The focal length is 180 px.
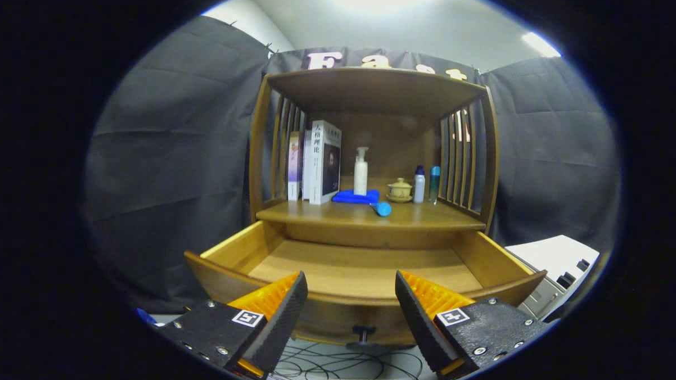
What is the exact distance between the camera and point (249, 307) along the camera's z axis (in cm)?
8.0

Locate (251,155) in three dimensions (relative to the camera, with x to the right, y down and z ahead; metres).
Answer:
(-0.192, -0.088, 0.372)

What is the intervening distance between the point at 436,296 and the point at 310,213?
0.35 metres

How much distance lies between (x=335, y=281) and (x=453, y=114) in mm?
679

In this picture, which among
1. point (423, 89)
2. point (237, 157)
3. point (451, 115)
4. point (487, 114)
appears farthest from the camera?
point (237, 157)

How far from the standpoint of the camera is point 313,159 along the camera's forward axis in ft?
1.66

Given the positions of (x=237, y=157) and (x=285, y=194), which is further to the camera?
(x=237, y=157)

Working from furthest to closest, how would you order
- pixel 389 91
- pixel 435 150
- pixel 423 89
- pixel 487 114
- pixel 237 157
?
1. pixel 237 157
2. pixel 435 150
3. pixel 389 91
4. pixel 423 89
5. pixel 487 114

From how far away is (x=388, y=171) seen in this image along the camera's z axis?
681 millimetres

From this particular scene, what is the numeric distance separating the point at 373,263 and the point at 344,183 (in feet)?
1.30

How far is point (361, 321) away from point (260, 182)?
377 mm

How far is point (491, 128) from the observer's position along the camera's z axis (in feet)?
0.94

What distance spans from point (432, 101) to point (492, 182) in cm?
33.4

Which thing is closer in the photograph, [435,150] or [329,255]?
[329,255]

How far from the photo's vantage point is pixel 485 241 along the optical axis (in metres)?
0.28

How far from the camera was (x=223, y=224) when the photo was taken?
2.828 feet

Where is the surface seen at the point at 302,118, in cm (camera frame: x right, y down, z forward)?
(-14.0, -31.4, 65.2)

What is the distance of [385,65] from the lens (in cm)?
106.2

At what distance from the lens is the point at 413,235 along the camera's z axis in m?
0.44

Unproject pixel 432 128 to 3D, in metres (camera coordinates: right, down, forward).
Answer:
(0.370, -0.287, 0.629)

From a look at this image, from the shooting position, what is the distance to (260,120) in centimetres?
37.0

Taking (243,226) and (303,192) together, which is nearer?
(303,192)

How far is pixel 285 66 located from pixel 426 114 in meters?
1.24
